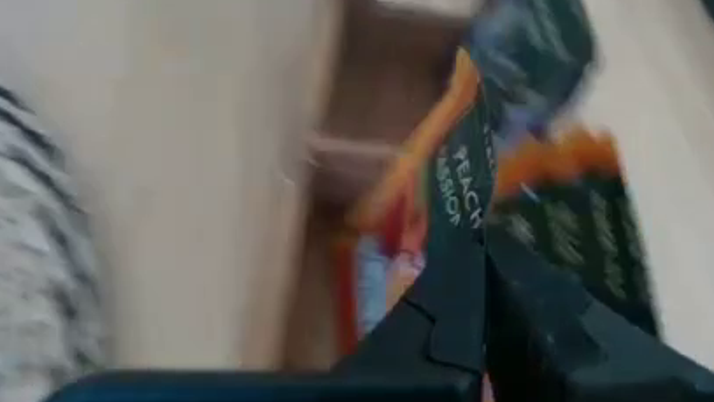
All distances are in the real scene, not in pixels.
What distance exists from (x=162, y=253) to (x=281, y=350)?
2.06 inches

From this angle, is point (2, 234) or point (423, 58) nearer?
point (2, 234)

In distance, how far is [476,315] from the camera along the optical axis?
0.07 m

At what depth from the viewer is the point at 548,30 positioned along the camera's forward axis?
0.521 feet

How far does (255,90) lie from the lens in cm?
23.1

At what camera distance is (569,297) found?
0.246ft

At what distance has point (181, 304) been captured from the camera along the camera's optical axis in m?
0.18

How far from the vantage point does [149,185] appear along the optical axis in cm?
20.4

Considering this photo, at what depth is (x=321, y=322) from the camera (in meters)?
0.18

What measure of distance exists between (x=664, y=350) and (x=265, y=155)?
171 mm

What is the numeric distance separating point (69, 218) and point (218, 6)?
0.12 metres

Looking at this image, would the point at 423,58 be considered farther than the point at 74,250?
Yes

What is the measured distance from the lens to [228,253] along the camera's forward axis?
0.19m

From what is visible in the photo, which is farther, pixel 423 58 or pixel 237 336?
pixel 423 58

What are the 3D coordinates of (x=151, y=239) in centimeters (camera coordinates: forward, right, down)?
(19.3, -6.6, 1.2)

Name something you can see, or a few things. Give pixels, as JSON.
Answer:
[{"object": "orange sachet", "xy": [456, 183]}]

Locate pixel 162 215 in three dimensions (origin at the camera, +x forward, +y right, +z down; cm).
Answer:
(19.8, -6.4, 0.4)

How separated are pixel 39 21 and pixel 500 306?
23.3 cm
